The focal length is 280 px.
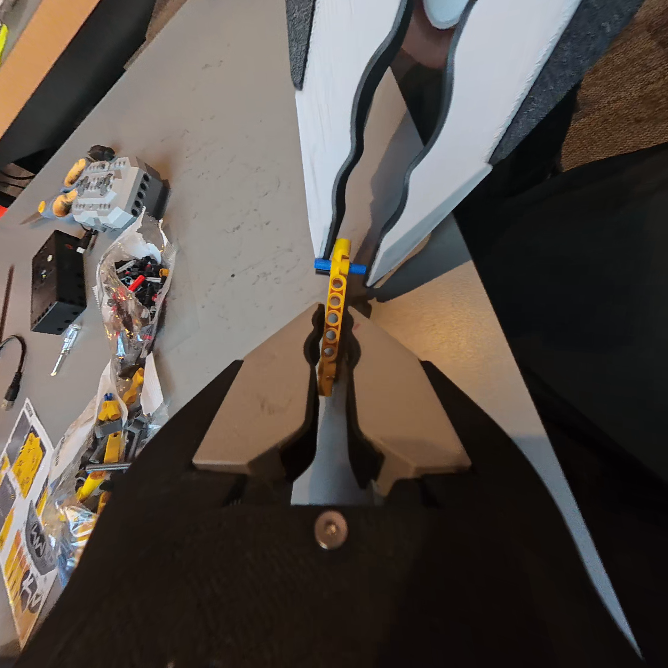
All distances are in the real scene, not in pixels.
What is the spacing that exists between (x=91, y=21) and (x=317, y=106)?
1.607ft

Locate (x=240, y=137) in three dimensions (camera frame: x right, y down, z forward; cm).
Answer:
(-7.7, -16.2, 23.0)

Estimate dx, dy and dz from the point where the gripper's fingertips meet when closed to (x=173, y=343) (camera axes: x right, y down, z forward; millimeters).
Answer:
(-125, 22, 67)

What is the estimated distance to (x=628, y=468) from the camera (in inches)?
7.06

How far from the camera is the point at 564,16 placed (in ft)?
0.232

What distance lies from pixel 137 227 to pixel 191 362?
12.3 centimetres

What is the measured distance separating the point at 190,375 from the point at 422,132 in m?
0.218

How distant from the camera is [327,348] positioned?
0.415 feet

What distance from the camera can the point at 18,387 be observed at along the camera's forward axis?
336 mm

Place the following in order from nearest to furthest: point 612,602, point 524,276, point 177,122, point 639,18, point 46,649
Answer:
1. point 46,649
2. point 612,602
3. point 524,276
4. point 177,122
5. point 639,18

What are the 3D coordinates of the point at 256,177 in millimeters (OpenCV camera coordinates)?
(-58, -118, 211)

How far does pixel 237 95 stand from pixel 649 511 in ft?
1.416

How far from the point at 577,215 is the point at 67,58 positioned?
2.026ft

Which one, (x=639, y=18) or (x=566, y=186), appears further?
(x=639, y=18)

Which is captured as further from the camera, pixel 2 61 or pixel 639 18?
pixel 639 18

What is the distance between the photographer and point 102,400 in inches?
7.83

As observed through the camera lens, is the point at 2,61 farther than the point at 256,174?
Yes

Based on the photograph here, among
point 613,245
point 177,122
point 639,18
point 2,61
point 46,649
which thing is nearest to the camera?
point 46,649

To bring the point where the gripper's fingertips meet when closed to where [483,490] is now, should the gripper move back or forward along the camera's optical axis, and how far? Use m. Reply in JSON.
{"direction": "back", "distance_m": 0.093}

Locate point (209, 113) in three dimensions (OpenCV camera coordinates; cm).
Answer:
(-11.4, -20.3, 25.8)

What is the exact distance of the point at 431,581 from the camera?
0.144ft

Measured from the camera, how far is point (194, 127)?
0.268m

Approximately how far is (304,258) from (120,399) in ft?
0.564

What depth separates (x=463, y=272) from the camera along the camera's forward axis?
0.429 ft

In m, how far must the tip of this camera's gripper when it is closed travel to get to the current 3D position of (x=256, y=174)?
0.135

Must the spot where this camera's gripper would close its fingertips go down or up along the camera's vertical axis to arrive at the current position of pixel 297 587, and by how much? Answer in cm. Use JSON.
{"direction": "down", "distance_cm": 5.4}

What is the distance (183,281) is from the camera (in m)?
0.228
